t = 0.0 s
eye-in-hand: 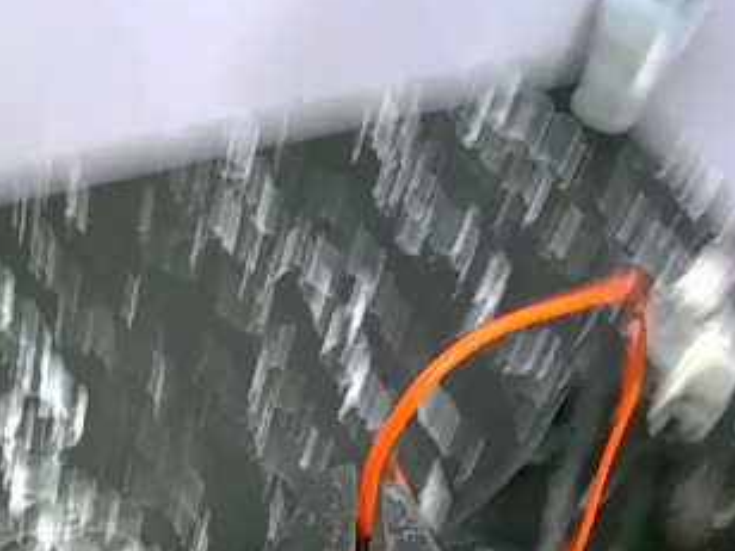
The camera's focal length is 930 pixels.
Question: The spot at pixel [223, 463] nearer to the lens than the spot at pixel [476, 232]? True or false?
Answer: true

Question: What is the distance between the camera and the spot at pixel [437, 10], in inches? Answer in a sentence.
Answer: The spot at pixel [437, 10] has a depth from the camera of 30.1 inches.

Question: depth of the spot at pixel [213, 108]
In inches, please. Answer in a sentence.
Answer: The depth at the spot at pixel [213, 108] is 28.7 inches.

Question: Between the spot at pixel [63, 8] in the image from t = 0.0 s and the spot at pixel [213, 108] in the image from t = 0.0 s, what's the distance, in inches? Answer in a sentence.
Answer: The spot at pixel [213, 108] in the image from t = 0.0 s lies at a distance from the spot at pixel [63, 8] in the image from t = 0.0 s of about 5.9 inches.

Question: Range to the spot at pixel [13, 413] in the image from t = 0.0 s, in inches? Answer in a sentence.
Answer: From where the picture was taken, the spot at pixel [13, 413] in the image from t = 0.0 s is about 22.8 inches away.

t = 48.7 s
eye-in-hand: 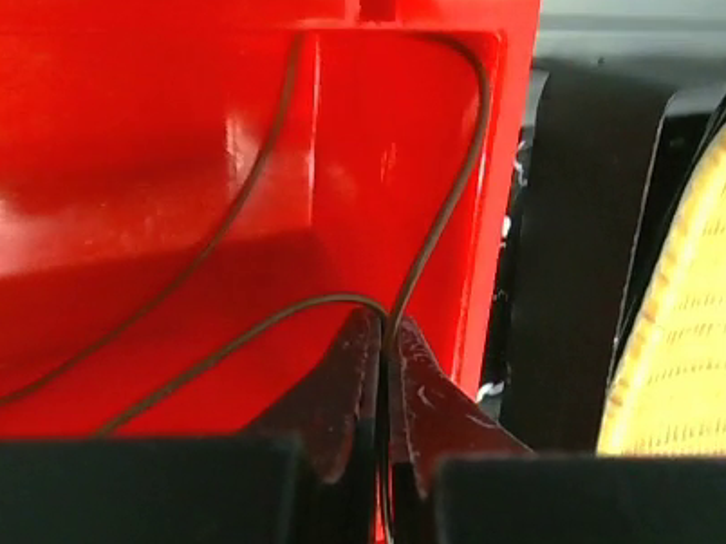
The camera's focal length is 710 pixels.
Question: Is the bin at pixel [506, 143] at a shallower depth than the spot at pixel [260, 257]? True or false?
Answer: true

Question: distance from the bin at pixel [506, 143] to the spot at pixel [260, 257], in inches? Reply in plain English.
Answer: Straight-line distance, the bin at pixel [506, 143] to the spot at pixel [260, 257]: 3.7 inches.

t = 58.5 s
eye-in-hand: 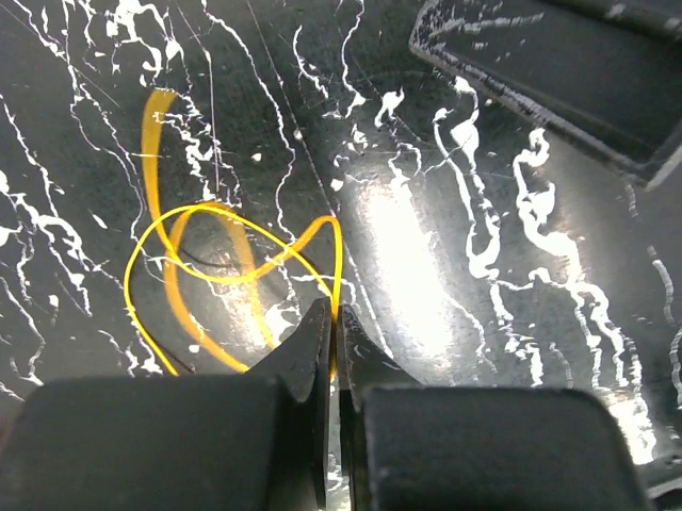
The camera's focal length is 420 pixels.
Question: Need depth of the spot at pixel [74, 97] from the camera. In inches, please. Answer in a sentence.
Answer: The spot at pixel [74, 97] has a depth from the camera of 9.1 inches.

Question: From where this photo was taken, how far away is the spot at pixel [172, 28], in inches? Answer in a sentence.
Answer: The spot at pixel [172, 28] lies at roughly 8.9 inches from the camera.

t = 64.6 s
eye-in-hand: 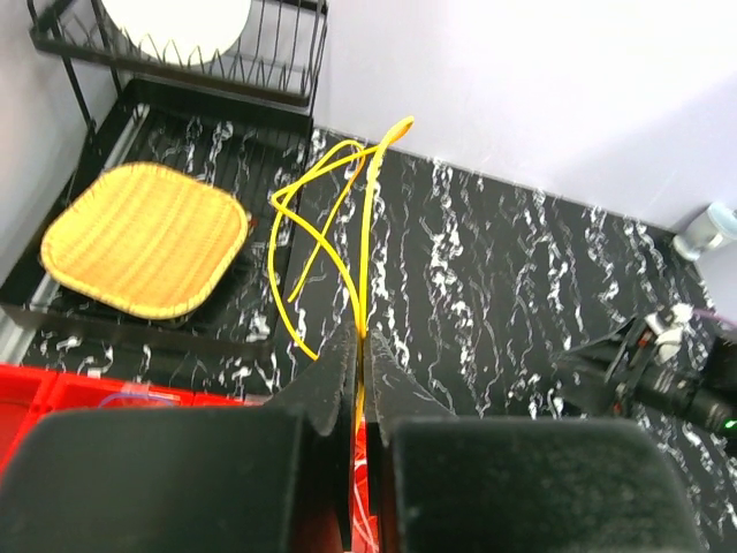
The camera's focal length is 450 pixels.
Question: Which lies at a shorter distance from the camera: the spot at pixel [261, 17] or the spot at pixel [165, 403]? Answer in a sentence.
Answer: Between the spot at pixel [261, 17] and the spot at pixel [165, 403], the one more in the foreground is the spot at pixel [165, 403].

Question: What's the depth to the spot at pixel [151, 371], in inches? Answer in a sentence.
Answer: From the lens, the spot at pixel [151, 371] is about 19.8 inches away.

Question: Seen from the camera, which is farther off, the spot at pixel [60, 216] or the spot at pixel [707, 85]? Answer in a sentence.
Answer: Comparing the spot at pixel [707, 85] and the spot at pixel [60, 216], the more distant object is the spot at pixel [707, 85].

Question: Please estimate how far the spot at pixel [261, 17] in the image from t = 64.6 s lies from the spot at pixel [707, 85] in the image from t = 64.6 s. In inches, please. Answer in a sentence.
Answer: Measured point to point, the spot at pixel [261, 17] in the image from t = 64.6 s and the spot at pixel [707, 85] in the image from t = 64.6 s are 27.1 inches apart.

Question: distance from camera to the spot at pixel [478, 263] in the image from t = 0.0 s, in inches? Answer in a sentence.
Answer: The camera sees the spot at pixel [478, 263] in the image from t = 0.0 s at a depth of 28.9 inches.

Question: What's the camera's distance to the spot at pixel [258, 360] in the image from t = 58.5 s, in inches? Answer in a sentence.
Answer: From the look of it, the spot at pixel [258, 360] in the image from t = 58.5 s is 10.4 inches from the camera.

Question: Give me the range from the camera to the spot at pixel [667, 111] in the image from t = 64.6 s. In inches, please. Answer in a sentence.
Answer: Measured from the camera, the spot at pixel [667, 111] in the image from t = 64.6 s is 29.1 inches away.

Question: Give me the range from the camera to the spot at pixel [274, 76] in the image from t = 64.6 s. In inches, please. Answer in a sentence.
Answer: The estimated depth of the spot at pixel [274, 76] in the image from t = 64.6 s from the camera is 27.3 inches.

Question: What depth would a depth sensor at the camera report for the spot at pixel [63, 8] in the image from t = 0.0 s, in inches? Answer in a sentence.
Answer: From the lens, the spot at pixel [63, 8] in the image from t = 0.0 s is about 23.8 inches away.

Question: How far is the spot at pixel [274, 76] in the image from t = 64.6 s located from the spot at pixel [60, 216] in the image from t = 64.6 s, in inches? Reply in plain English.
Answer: Straight-line distance, the spot at pixel [274, 76] in the image from t = 64.6 s to the spot at pixel [60, 216] in the image from t = 64.6 s: 14.4 inches.

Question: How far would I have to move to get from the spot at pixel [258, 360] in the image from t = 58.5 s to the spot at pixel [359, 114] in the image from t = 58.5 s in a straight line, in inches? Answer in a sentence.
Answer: Measured in 3D, the distance from the spot at pixel [258, 360] in the image from t = 58.5 s to the spot at pixel [359, 114] in the image from t = 58.5 s is 6.4 inches.

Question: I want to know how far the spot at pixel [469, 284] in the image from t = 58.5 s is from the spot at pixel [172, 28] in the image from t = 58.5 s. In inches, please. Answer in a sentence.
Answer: distance from the spot at pixel [469, 284] in the image from t = 58.5 s to the spot at pixel [172, 28] in the image from t = 58.5 s is roughly 8.9 inches

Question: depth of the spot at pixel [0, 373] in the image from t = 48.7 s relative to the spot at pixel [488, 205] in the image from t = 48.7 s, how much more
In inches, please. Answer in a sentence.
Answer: Seen from the camera, the spot at pixel [0, 373] in the image from t = 48.7 s lies further off than the spot at pixel [488, 205] in the image from t = 48.7 s by about 1.6 inches.

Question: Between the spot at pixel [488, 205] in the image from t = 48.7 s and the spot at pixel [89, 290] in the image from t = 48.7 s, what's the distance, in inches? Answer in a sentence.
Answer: The estimated distance from the spot at pixel [89, 290] in the image from t = 48.7 s to the spot at pixel [488, 205] in the image from t = 48.7 s is 4.3 inches.

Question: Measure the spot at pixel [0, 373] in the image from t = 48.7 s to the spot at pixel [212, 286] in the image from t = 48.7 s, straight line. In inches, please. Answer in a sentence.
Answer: A straight line from the spot at pixel [0, 373] in the image from t = 48.7 s to the spot at pixel [212, 286] in the image from t = 48.7 s would be 2.3 inches long.

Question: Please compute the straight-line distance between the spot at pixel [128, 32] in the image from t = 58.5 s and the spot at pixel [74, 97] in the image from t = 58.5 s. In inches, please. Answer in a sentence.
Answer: Taking depth into account, the spot at pixel [128, 32] in the image from t = 58.5 s and the spot at pixel [74, 97] in the image from t = 58.5 s are 1.9 inches apart.

